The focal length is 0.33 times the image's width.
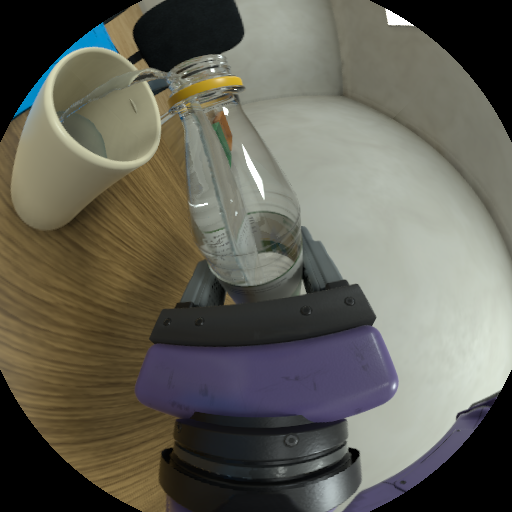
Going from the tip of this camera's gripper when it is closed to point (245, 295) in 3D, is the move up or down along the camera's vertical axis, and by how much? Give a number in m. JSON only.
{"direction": "down", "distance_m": 0.031}

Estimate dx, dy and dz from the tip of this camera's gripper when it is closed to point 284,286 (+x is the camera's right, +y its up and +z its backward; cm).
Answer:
(1.3, -2.6, 5.6)

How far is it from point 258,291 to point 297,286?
36 millimetres

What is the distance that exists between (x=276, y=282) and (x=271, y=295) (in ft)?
0.041

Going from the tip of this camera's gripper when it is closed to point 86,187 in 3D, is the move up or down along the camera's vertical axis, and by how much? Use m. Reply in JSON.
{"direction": "up", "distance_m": 0.022}

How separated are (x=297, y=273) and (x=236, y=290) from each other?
3.9 centimetres

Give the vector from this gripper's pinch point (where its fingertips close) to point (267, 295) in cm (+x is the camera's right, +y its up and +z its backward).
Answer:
(0.3, -3.1, 5.7)

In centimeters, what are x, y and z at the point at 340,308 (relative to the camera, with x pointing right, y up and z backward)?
(3.1, -1.9, -5.5)

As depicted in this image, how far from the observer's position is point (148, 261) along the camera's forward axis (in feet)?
0.557

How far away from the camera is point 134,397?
0.088 m

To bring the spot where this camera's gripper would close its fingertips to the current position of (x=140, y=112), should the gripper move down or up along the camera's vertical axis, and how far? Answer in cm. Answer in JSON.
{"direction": "up", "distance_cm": 8.4}

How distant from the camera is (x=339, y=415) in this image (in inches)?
1.05

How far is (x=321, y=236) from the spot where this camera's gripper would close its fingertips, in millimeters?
451

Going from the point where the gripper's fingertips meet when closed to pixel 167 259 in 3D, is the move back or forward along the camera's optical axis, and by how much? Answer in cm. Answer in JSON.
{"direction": "forward", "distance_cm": 5.4}

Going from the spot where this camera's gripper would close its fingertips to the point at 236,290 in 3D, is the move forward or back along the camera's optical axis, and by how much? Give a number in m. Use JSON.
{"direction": "back", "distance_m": 0.059}

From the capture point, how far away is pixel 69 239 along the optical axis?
0.235 feet

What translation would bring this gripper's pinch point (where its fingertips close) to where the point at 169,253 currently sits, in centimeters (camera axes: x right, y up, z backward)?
(-12.5, -0.5, -6.1)

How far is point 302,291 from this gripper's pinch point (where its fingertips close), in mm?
364

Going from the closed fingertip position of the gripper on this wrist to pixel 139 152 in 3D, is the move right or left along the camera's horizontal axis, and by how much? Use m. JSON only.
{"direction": "left", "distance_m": 0.072}

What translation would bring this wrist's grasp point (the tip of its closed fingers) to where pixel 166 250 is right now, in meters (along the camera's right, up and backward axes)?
(-0.127, -0.001, -0.055)
